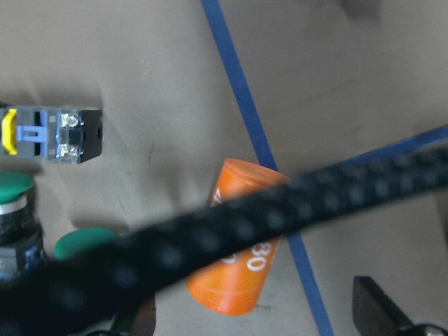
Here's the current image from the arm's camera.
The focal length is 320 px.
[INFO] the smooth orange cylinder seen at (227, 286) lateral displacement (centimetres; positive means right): -1.2
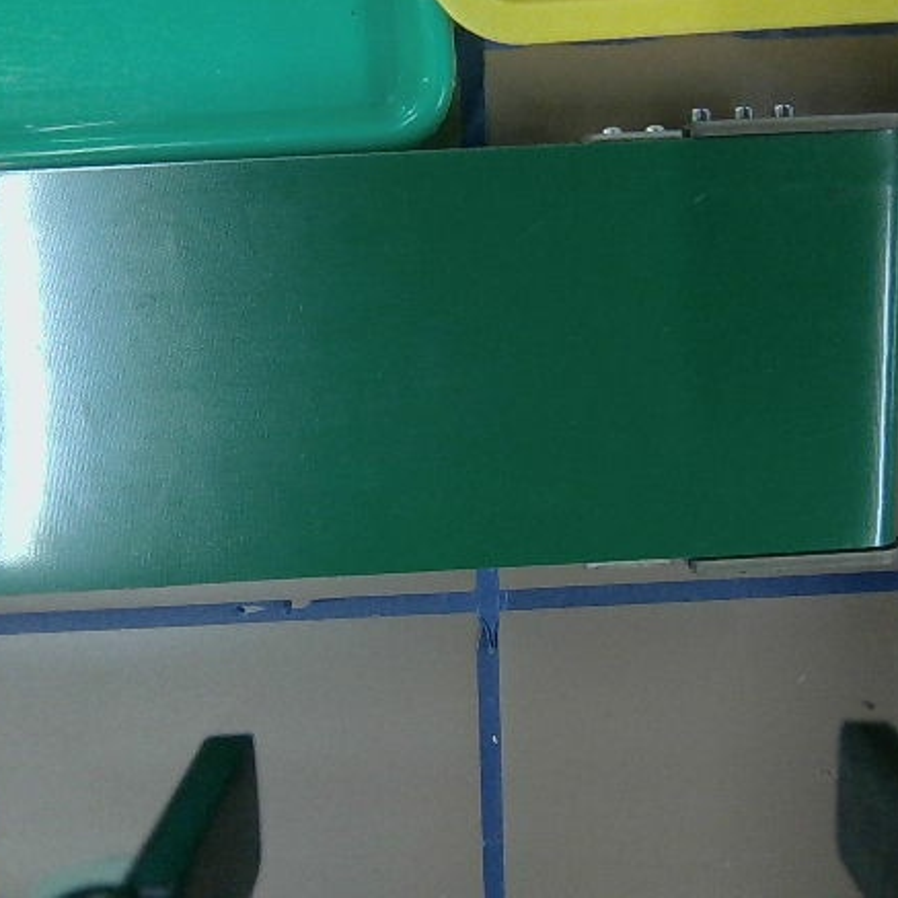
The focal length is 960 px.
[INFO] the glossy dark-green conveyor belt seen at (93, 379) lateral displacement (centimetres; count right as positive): -14.4
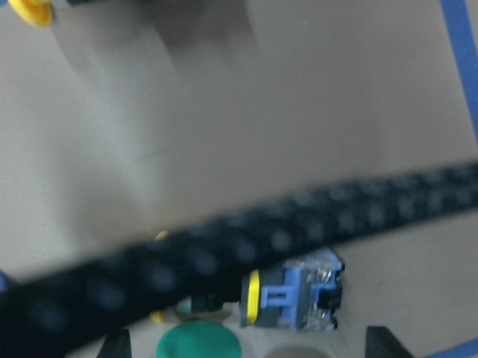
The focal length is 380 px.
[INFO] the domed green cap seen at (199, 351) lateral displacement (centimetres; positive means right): -2.0
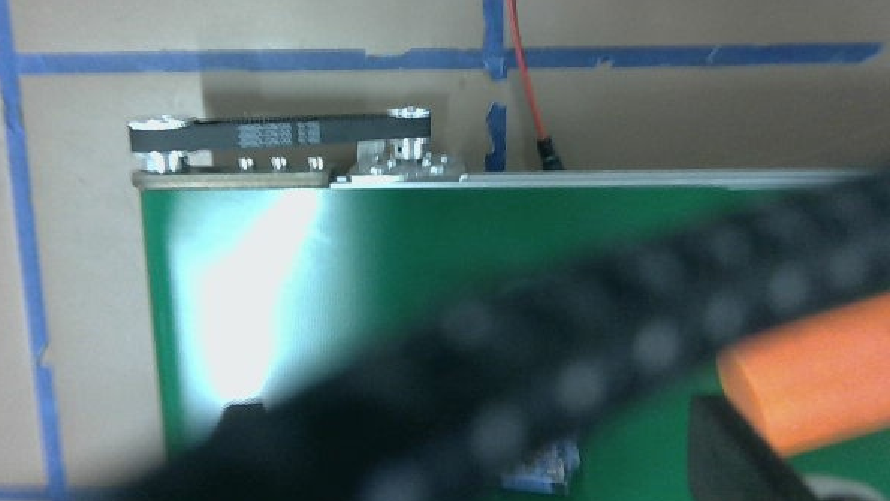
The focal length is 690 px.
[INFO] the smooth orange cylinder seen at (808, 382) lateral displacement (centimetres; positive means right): 12.4
